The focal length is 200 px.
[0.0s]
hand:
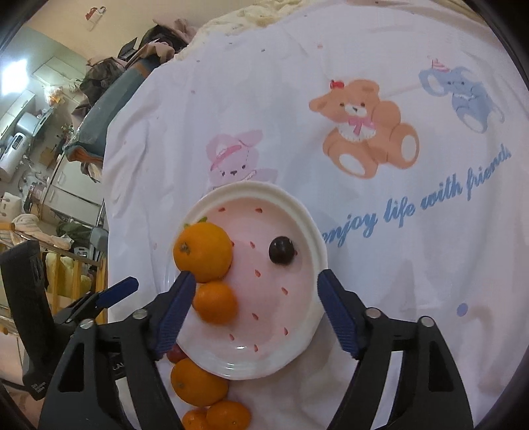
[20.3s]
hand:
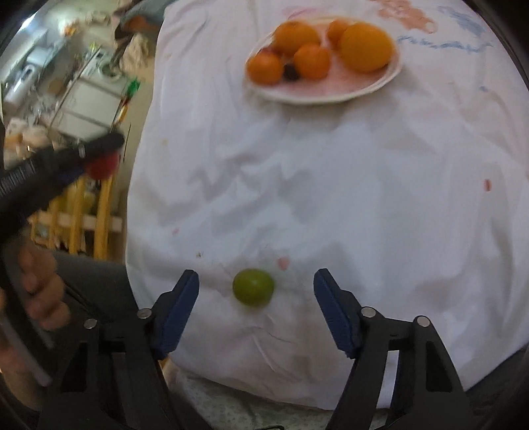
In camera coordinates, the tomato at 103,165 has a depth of 117 millimeters.
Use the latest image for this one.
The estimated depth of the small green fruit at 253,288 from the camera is 144 millimeters.
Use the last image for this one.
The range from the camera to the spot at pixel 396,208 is 125 millimeters.
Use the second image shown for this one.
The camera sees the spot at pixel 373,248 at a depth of 124 millimeters.
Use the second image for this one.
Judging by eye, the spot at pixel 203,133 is 230 millimeters from the camera.
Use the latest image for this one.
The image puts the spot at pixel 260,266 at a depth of 164 millimeters.
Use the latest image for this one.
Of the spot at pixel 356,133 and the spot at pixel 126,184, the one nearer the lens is the spot at pixel 356,133.
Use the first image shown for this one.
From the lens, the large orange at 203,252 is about 184 millimeters away.
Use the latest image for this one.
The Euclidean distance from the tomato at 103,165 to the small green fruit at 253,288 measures 147 millimeters.
